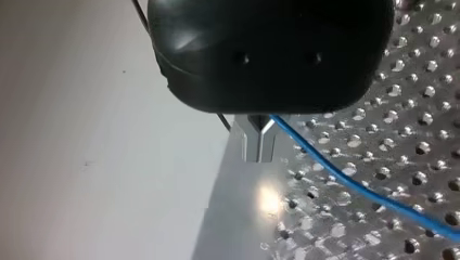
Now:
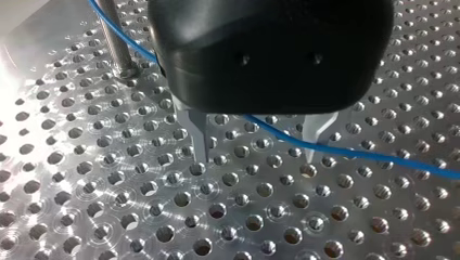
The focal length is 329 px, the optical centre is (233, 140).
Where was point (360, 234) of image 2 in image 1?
out of view
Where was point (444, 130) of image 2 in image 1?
out of view
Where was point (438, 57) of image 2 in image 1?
out of view
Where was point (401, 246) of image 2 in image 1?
out of view
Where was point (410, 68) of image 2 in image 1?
out of view
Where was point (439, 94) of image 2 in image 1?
out of view
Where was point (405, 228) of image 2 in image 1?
out of view
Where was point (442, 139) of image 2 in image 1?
out of view
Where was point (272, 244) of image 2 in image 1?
out of view
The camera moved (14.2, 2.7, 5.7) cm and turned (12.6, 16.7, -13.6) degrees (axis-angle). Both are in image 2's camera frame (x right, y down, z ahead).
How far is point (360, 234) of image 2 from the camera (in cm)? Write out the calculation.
In image 1: out of view, so can't triangulate
Depth by eye ~ 16.7 cm
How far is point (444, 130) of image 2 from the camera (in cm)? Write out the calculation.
In image 1: out of view, so can't triangulate
Depth by eye ~ 20.7 cm
